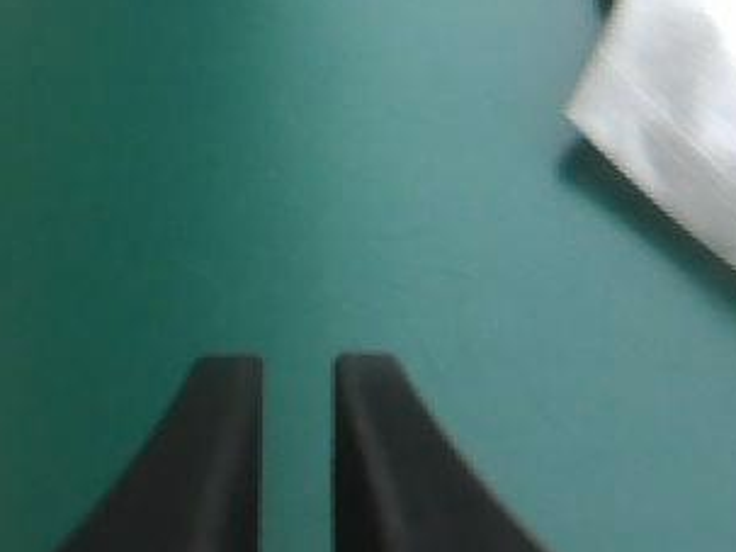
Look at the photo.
Q1. how far is it the spot at pixel (103, 339) to the spot at pixel (691, 178)
(A) 16.9 cm
(B) 7.7 cm
A1. A

Q2. the camera and the spot at pixel (363, 222) less than 60 cm apart?
(A) No
(B) Yes
A2. B

Q3. Please determine whether the spot at pixel (691, 178) is closer to the camera than the spot at pixel (183, 35).
(A) Yes
(B) No
A3. A

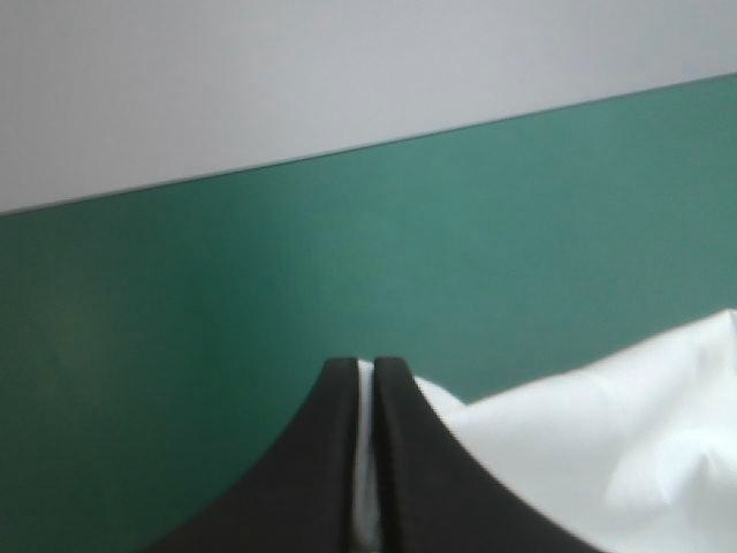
Q4. how far is it the spot at pixel (293, 317) to the spot at pixel (354, 160)
(A) 5.5 cm
(B) 21.5 cm
(C) 13.7 cm
(D) 8.7 cm
A4. C

Q5. the camera and the spot at pixel (293, 317) less than 20 cm apart?
(A) Yes
(B) No
A5. B

Q6. Please determine whether the spot at pixel (734, 36) is closer to the camera than the spot at pixel (16, 429).
(A) Yes
(B) No
A6. B

